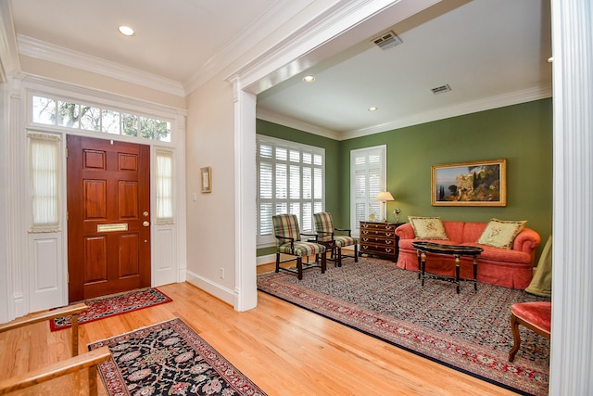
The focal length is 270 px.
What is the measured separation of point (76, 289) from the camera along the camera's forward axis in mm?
3334

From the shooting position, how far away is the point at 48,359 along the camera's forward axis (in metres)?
2.18

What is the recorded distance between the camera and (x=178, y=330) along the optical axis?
264cm

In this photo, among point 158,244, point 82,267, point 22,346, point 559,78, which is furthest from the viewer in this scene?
point 158,244

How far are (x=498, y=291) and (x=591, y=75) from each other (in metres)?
3.56

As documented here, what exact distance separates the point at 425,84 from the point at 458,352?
368cm

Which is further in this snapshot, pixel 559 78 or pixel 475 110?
pixel 475 110

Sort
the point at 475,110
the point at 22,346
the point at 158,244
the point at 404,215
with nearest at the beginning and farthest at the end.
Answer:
the point at 22,346
the point at 158,244
the point at 475,110
the point at 404,215

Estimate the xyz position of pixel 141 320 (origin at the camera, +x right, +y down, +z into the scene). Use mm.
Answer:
(-1645, 1296, 2863)

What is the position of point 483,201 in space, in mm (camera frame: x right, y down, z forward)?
(3388, 67, 4902)

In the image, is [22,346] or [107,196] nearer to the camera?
[22,346]

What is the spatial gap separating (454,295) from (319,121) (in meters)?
4.23

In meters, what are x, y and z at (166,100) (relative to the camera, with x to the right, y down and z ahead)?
(-1.95, -1.45, 4.04)

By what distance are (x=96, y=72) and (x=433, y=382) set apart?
4810mm

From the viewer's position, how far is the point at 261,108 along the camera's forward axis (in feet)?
17.3

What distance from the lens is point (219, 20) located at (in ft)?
8.96

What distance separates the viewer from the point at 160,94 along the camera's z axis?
3990 millimetres

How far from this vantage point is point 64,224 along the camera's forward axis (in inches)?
128

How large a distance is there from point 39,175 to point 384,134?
19.9 feet

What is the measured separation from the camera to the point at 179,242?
4160 mm

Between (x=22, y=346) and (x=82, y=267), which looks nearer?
(x=22, y=346)

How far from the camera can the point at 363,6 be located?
1928 millimetres

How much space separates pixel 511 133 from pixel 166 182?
5756 millimetres
